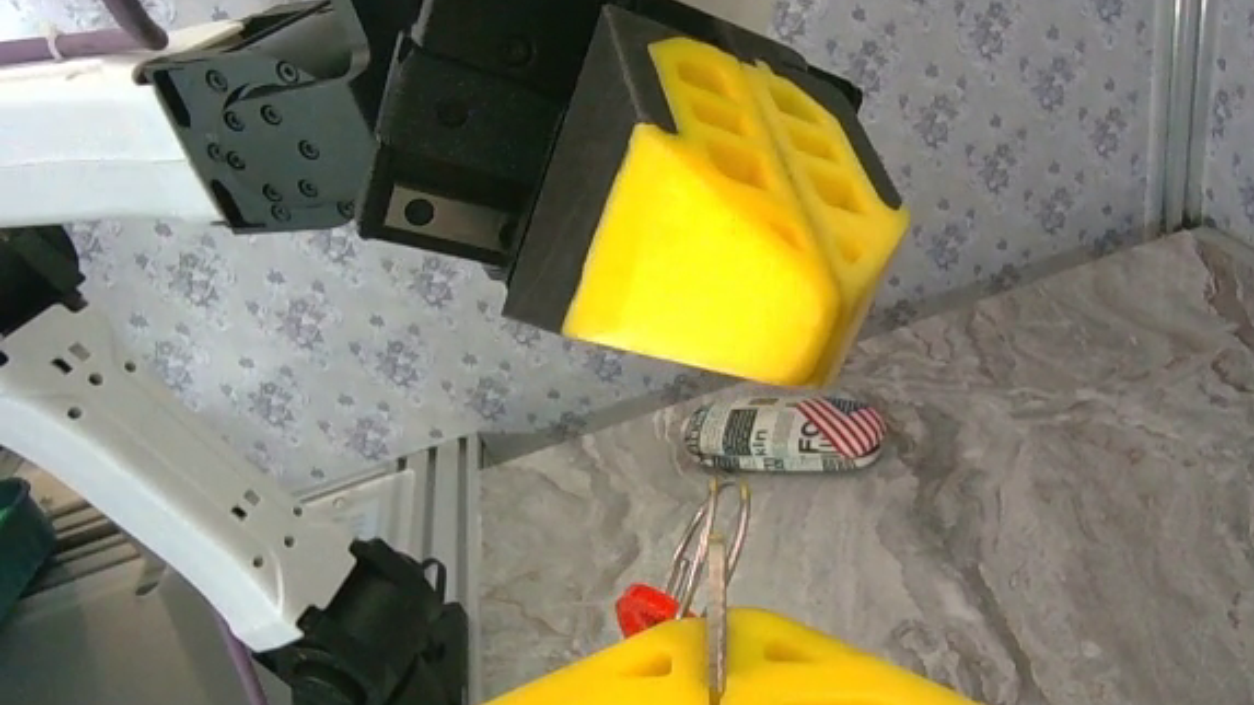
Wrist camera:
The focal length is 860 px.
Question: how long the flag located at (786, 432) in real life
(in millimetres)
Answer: close to 159 mm

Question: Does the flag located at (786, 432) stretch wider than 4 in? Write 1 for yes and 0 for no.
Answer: 0

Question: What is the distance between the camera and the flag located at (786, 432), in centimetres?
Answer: Maybe 65.5 cm.

